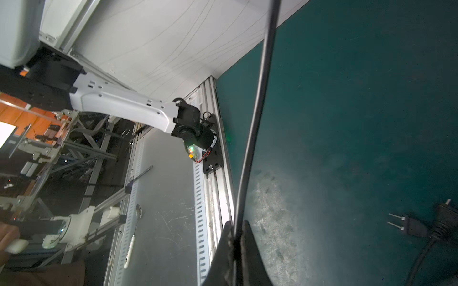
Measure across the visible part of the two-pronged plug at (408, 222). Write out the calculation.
Physical size: about 2.4 cm
Endpoints: (404, 233), (411, 217)
Apparent size = sqrt((411 - 404)^2 + (233 - 217)^2) = 17 px
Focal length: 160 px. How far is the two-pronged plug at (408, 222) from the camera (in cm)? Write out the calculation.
Depth = focal length * physical size / apparent size = 160 * 2.4 / 17 = 22.6 cm
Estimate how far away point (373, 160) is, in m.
0.280
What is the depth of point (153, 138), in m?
0.810
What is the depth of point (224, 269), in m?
0.061
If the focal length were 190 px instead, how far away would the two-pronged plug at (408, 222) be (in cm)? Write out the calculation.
Depth = focal length * physical size / apparent size = 190 * 2.4 / 17 = 26.8 cm
